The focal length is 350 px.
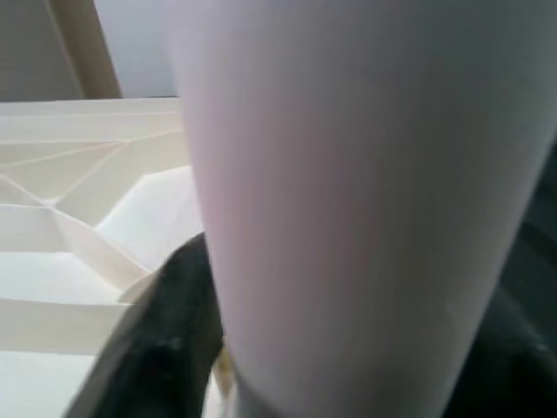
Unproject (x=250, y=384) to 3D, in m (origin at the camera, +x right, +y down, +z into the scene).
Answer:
(-0.005, 0.033, 0.063)

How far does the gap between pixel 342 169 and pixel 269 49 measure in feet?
0.057

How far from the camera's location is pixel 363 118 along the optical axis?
43mm

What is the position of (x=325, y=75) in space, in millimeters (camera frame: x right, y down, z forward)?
(6, -15, 42)

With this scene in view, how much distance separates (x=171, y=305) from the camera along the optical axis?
0.061m

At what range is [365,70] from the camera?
0.041m

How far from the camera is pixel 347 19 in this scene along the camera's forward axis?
1.55 inches

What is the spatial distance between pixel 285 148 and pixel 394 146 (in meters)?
0.014

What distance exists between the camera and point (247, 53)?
4.4 centimetres

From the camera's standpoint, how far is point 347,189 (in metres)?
0.047

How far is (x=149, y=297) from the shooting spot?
2.46 inches

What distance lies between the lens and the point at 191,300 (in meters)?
0.062

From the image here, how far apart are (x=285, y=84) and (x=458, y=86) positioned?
0.021m

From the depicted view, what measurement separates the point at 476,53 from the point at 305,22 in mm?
20

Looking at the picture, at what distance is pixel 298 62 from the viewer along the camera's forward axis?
42 millimetres

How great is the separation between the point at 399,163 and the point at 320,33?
0.019 m

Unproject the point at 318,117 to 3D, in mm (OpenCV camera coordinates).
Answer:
(5, -11, 44)
